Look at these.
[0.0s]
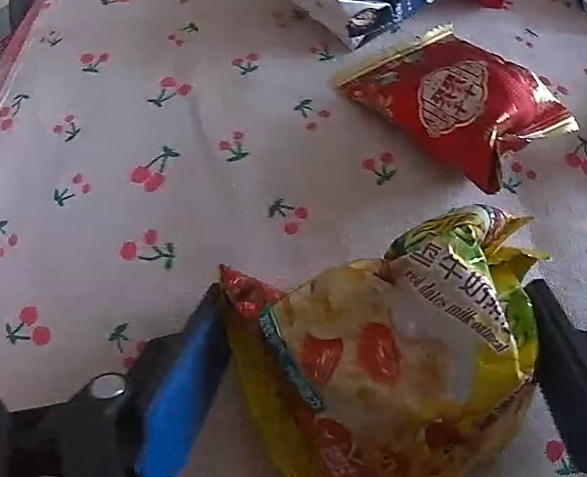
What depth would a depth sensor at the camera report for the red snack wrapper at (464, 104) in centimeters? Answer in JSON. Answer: {"estimate_cm": 13.1}
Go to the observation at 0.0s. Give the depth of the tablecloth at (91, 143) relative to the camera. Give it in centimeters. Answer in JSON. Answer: {"estimate_cm": 15.8}
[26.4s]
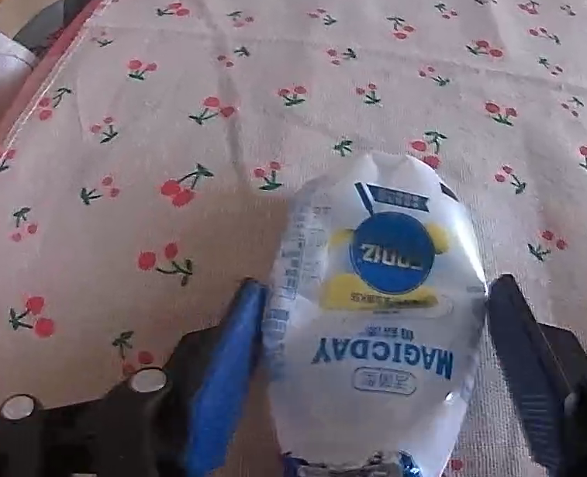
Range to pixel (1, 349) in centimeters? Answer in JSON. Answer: {"estimate_cm": 12.3}
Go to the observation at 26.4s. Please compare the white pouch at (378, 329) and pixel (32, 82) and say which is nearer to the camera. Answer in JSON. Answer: {"estimate": "white pouch at (378, 329)"}
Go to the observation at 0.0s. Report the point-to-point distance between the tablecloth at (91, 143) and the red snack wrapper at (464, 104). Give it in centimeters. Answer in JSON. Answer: {"estimate_cm": 12.7}
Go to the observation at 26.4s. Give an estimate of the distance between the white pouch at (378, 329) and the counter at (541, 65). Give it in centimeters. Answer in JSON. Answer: {"estimate_cm": 16.6}
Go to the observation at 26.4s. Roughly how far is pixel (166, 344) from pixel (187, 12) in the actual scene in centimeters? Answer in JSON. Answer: {"estimate_cm": 15.6}
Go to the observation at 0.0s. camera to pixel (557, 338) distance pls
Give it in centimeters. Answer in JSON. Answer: {"estimate_cm": 8.6}
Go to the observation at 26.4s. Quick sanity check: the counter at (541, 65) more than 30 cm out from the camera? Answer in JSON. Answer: {"estimate": false}
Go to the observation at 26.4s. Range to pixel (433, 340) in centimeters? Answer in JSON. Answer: {"estimate_cm": 10.6}
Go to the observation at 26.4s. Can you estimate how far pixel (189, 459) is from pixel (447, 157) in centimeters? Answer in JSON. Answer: {"estimate_cm": 13.3}
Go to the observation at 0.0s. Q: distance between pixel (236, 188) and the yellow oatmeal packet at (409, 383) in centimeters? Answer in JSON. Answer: {"estimate_cm": 8.4}
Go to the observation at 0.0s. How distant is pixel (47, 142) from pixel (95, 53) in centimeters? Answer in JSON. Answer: {"estimate_cm": 4.6}
